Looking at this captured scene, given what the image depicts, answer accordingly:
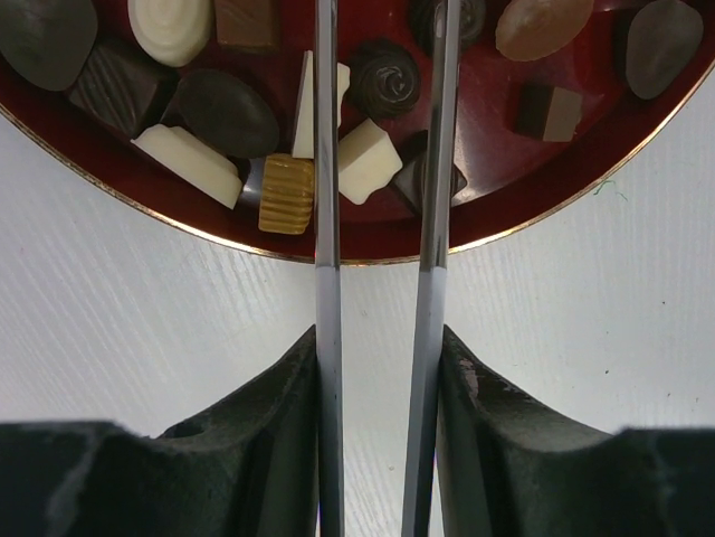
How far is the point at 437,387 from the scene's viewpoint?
0.370ft

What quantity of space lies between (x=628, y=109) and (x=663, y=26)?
31mm

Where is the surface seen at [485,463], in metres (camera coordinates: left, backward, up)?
(-0.017, -0.063, -0.026)

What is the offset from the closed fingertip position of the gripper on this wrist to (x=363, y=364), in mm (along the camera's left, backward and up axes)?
(4, -88, -28)

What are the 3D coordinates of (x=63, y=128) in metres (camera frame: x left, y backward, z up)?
(0.099, -0.168, 0.047)

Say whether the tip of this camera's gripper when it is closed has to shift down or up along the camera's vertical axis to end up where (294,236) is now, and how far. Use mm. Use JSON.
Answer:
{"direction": "up", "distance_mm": 31}

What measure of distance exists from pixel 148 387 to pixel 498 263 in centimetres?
17.4

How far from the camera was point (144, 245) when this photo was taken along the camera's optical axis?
206 millimetres

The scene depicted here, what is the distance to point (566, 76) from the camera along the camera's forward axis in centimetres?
19.0

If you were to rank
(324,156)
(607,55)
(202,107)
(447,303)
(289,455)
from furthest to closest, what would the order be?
(447,303)
(607,55)
(202,107)
(324,156)
(289,455)

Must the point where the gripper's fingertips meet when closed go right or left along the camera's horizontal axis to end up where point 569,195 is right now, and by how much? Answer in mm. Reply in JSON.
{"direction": "right", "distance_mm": 77}

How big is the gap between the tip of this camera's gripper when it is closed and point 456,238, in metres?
0.06

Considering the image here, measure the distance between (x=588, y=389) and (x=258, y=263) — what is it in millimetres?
188

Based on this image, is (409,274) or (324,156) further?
(409,274)

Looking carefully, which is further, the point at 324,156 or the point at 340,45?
the point at 340,45

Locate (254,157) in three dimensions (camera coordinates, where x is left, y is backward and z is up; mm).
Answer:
(37, -176, 40)

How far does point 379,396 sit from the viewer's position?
9.64 inches

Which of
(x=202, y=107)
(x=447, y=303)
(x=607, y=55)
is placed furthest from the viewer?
(x=447, y=303)

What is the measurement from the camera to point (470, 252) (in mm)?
221

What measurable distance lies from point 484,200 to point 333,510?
13.6cm

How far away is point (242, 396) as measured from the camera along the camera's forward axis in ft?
0.30

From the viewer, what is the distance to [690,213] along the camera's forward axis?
22.4 centimetres

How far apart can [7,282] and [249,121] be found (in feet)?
0.41

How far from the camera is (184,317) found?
22.0 cm

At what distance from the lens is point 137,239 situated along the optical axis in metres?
0.20

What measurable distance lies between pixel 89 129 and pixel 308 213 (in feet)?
0.27

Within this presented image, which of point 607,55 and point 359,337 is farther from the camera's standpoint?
point 359,337
